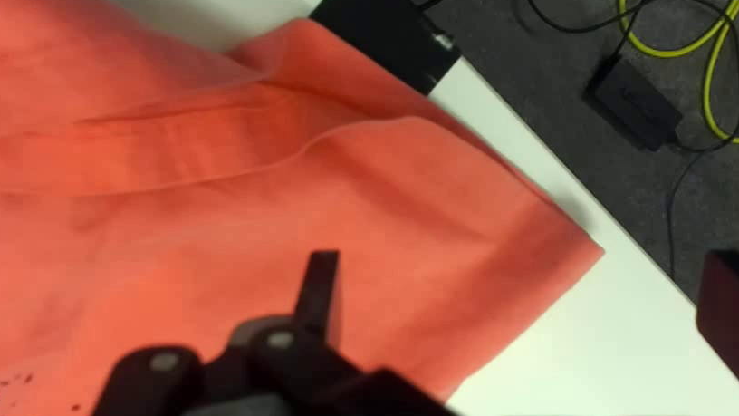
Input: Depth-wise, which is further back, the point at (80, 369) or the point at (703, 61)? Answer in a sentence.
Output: The point at (703, 61) lies farther out.
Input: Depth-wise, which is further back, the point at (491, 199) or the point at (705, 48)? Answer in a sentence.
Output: The point at (705, 48) lies farther out.
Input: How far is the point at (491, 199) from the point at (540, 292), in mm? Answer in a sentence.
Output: My estimate is 40 millimetres.
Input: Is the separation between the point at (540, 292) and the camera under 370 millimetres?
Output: yes
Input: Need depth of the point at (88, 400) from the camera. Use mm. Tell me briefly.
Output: Estimated at 237 millimetres.
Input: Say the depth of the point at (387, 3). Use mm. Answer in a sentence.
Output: I'd estimate 218 millimetres.
